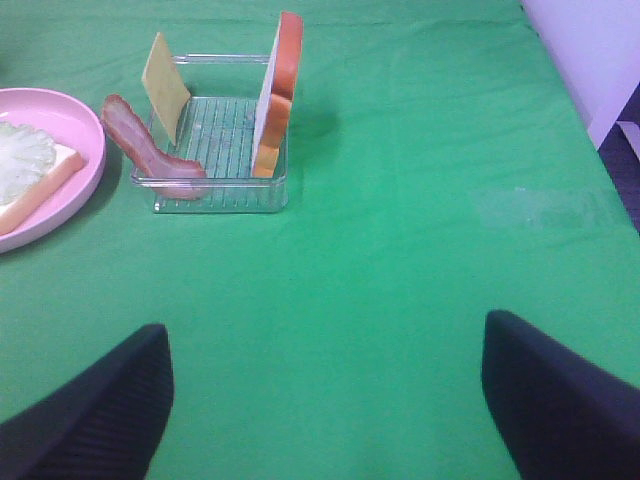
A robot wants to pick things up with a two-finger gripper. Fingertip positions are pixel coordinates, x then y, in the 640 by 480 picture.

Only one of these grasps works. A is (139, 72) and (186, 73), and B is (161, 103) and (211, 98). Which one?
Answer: A

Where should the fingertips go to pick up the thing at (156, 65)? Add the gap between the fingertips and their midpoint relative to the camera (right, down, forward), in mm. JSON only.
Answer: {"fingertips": [[139, 72], [184, 80]], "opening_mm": 49, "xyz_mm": [-160, -146, 507]}

